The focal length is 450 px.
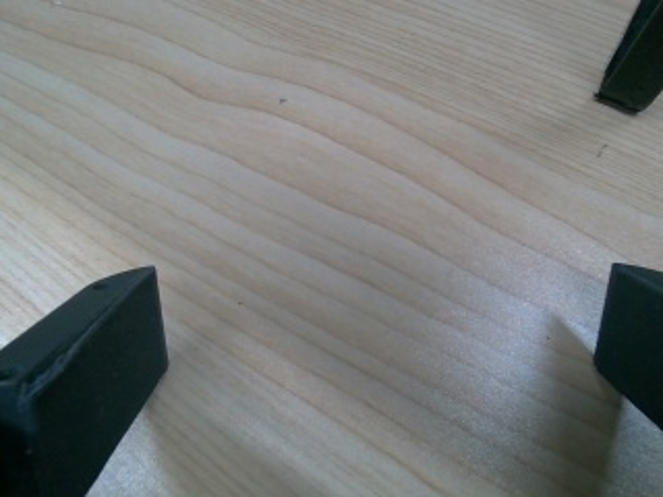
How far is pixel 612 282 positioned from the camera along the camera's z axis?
0.301 ft

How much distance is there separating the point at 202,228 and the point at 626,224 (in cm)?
14.4

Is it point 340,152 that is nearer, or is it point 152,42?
point 340,152

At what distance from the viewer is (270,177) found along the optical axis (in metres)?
0.162

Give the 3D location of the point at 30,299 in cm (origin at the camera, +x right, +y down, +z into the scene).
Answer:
(-9.4, 1.6, 14.1)

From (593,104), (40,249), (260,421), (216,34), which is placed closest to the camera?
(260,421)

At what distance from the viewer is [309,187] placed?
0.525 ft

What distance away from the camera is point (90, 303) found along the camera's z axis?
0.249 ft

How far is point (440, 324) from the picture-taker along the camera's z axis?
0.136m

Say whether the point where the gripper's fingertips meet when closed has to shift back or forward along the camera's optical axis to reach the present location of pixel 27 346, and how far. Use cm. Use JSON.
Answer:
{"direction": "back", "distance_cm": 4.9}

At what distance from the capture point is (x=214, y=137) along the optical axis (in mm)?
171

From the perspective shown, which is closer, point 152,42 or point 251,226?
point 251,226

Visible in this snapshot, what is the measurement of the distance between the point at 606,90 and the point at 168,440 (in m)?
0.193

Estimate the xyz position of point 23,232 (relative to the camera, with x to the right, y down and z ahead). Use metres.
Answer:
(-0.104, -0.005, 0.153)

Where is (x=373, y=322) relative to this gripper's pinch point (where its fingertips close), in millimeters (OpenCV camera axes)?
(3, 16, 24)

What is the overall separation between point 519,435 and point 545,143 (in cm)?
10.6

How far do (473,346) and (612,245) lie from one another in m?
0.061

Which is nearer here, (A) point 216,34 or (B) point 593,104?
(B) point 593,104

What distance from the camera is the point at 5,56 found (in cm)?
19.3

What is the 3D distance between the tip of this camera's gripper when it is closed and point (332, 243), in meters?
0.039

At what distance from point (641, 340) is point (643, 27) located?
0.122 metres

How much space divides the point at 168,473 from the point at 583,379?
11.3 centimetres

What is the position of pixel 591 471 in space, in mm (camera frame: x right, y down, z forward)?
(68, 59, 117)

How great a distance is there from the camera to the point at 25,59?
0.193 m

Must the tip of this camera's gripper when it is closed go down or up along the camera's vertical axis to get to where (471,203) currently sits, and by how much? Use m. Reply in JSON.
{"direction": "up", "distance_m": 0.022}

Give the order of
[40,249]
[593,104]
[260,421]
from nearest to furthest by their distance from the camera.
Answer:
[260,421] → [40,249] → [593,104]

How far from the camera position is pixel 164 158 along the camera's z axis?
0.547 ft
